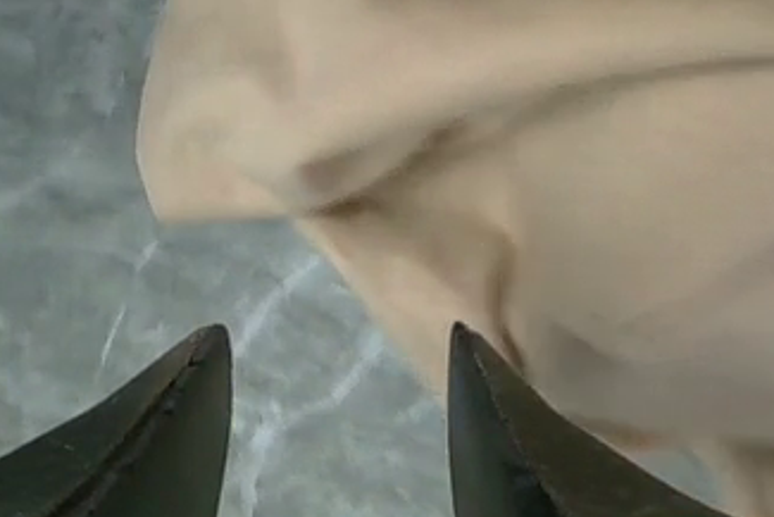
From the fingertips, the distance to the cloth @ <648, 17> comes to 0.071 m.
